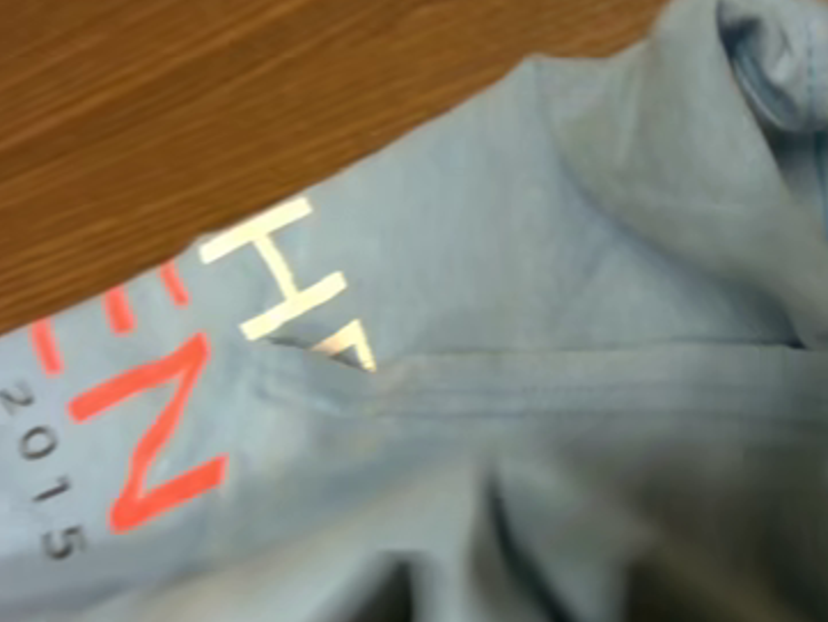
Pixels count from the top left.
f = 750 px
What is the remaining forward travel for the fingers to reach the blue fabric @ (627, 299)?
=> 0.098m
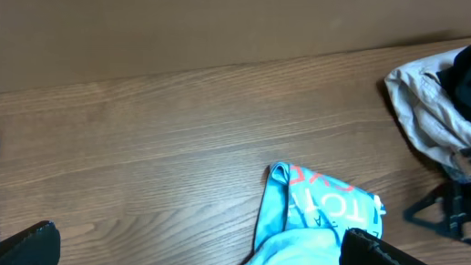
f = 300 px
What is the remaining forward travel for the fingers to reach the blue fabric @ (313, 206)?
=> 0.294m
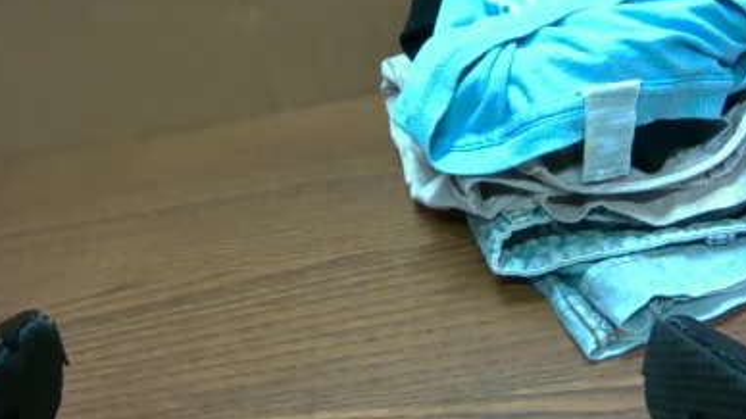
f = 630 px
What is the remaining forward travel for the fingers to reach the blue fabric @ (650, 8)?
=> 0.229m
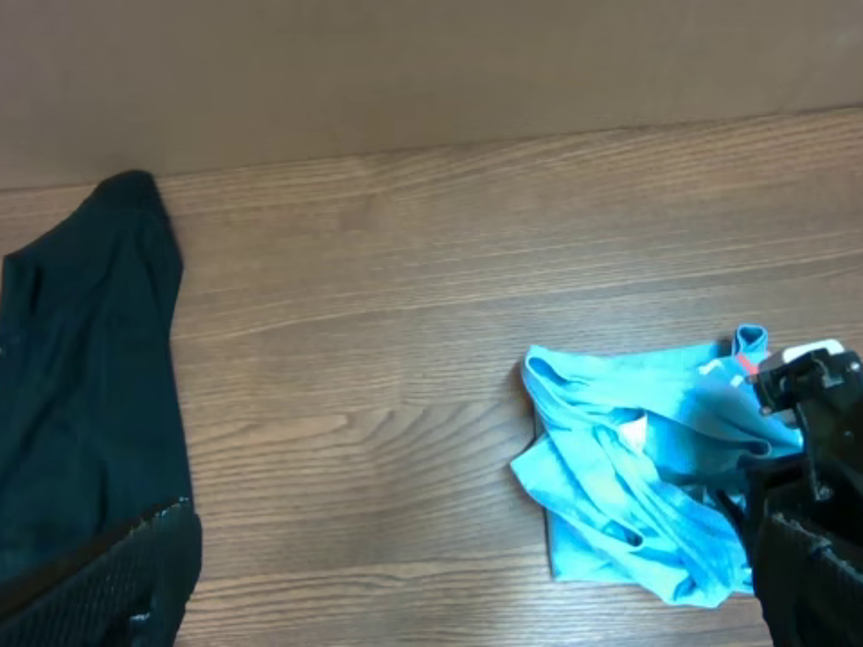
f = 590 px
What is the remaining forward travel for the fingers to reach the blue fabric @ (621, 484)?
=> 0.266m
